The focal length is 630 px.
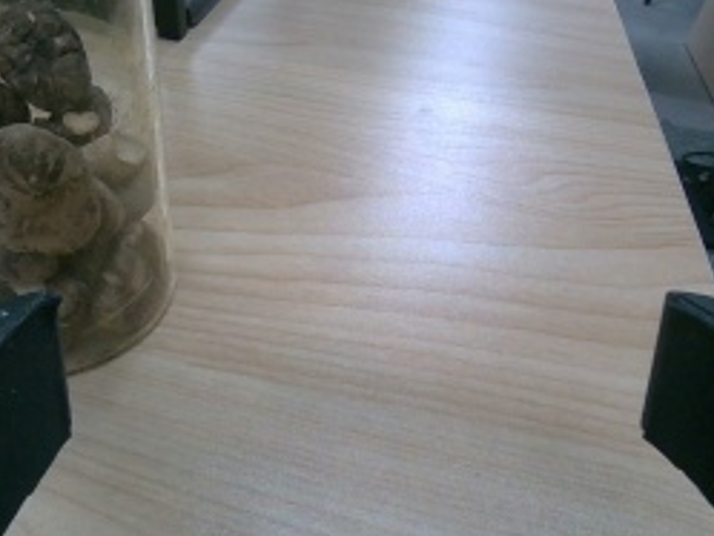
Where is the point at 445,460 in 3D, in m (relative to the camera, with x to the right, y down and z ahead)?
(0.019, 0.042, 0.139)

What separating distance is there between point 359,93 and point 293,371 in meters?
0.138

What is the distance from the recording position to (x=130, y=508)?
0.120 meters

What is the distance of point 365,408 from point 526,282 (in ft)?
0.218

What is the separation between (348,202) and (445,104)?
0.256 ft

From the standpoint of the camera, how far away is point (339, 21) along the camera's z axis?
297mm

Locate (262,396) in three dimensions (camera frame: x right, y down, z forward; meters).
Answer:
(-0.022, 0.030, 0.143)

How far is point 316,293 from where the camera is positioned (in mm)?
168

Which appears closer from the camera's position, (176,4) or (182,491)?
(182,491)

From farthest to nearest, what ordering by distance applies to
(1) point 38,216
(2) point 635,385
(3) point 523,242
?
(3) point 523,242, (2) point 635,385, (1) point 38,216

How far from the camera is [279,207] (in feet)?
0.632

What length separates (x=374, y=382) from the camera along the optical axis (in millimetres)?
151

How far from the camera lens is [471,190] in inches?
8.35

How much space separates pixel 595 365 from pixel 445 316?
1.54 inches

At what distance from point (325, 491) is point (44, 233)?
76mm

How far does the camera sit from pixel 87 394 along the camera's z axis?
136mm

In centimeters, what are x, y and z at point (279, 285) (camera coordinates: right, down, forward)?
(-2.1, 0.5, 16.9)

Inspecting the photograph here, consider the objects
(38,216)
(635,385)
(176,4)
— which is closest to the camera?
(38,216)

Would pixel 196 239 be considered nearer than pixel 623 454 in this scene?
No

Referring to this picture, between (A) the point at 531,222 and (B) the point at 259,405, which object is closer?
(B) the point at 259,405

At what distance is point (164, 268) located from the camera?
15.1cm

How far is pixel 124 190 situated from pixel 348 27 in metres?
0.201

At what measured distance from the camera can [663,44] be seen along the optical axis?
6.544ft
